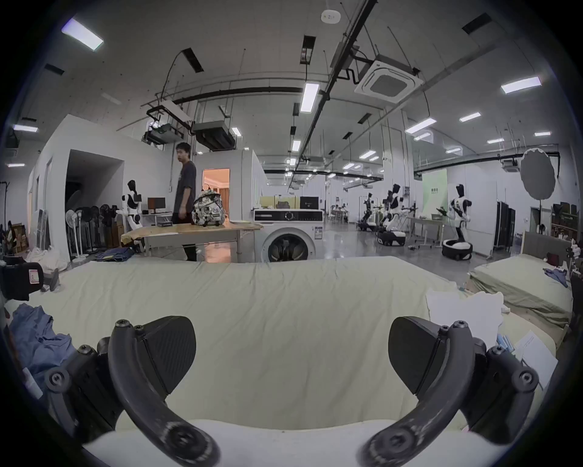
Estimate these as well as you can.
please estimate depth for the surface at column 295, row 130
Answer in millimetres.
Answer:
7807 millimetres.
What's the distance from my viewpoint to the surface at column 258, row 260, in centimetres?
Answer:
147.3 centimetres.
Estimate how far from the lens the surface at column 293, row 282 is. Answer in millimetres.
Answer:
672 millimetres.
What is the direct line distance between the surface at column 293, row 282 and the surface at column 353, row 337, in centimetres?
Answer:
35.8 centimetres.
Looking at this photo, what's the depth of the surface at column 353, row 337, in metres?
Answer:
0.347 metres.
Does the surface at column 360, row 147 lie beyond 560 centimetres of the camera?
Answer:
Yes.
